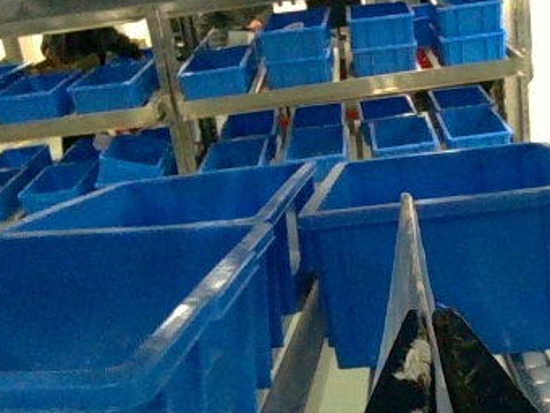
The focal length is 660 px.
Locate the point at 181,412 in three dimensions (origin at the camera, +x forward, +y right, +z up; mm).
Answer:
(383, -51, -116)

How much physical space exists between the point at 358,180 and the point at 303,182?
0.209m

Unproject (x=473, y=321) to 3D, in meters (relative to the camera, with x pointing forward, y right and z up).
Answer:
(0.647, 0.202, -0.118)

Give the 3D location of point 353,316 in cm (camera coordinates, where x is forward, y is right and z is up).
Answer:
(67.8, 8.3, -11.5)

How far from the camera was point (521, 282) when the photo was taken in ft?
2.073

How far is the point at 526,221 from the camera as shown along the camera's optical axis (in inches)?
24.14

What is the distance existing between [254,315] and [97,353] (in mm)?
222

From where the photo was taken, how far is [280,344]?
0.663 meters

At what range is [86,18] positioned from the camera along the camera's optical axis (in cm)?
114.5

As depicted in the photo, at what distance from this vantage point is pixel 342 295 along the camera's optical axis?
2.217ft

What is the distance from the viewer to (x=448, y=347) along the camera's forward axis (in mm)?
84

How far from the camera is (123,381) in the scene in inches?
12.46

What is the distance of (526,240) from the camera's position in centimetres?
62.0

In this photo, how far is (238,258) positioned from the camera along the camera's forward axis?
20.51 inches
